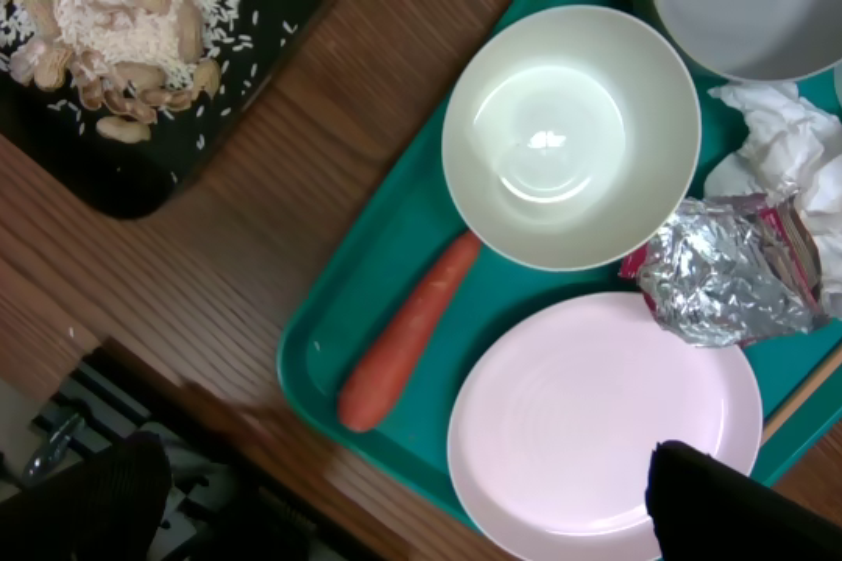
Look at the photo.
For the tool tip to get to the bowl at (573, 122), move it 9 cm right, 3 cm up and 21 cm forward.
Measured left/right from the fingertips, the creased silver foil wrapper at (725, 271) sits 16 cm right.
